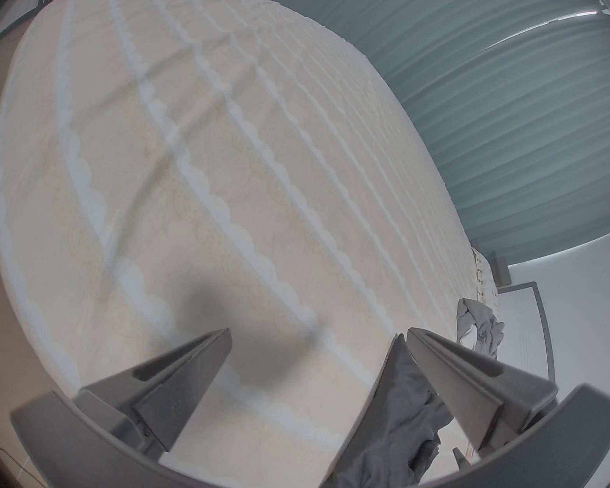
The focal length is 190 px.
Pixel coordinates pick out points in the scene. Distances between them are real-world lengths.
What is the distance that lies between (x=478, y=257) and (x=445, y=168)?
703 mm

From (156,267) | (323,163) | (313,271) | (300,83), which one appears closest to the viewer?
(156,267)

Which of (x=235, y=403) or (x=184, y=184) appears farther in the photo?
(x=184, y=184)

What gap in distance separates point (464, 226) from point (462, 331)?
128.9 centimetres

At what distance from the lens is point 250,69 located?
19.2 centimetres

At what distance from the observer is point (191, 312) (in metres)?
0.109

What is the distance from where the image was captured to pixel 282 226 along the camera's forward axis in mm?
170

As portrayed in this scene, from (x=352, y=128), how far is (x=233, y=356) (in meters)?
0.378

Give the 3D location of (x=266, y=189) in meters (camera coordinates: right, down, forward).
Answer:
(-0.036, -0.049, 0.170)

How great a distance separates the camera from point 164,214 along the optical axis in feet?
0.372

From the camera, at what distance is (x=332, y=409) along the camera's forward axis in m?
0.146

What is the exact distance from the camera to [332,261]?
0.196 metres

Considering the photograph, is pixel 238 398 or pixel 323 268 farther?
pixel 323 268

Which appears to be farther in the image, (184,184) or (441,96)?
(441,96)

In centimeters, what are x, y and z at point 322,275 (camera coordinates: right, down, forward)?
(1.7, 3.1, 18.3)

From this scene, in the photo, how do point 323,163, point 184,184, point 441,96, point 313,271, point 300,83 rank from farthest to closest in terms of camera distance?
point 441,96 → point 300,83 → point 323,163 → point 313,271 → point 184,184

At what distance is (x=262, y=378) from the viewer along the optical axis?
0.122 metres

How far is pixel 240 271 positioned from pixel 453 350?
134 millimetres

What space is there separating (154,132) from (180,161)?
36mm

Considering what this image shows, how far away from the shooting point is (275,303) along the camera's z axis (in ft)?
0.481

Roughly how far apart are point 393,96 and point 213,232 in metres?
1.176

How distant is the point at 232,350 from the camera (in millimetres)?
117

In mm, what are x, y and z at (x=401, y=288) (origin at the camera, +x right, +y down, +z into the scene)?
(149, 69, 272)
